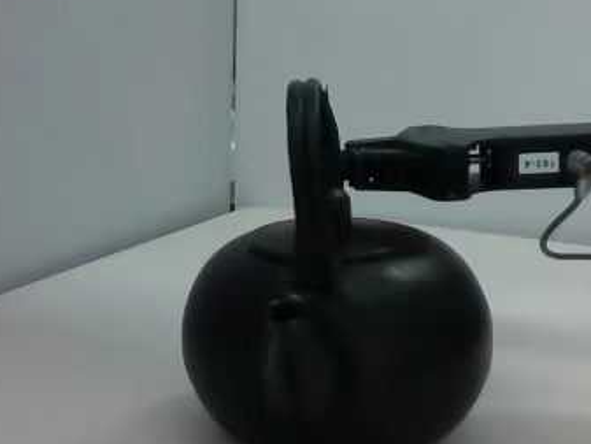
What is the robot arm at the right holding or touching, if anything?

It seems to be touching the teapot's handle

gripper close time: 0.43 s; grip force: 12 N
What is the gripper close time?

0.43 s

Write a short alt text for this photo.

A black robot arm reaches in from the right toward the upright handle of a black teapot on a white surface.

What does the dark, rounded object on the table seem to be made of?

Dark ceramic or metal

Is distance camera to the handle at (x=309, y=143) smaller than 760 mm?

Yes.

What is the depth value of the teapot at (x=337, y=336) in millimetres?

411 mm.

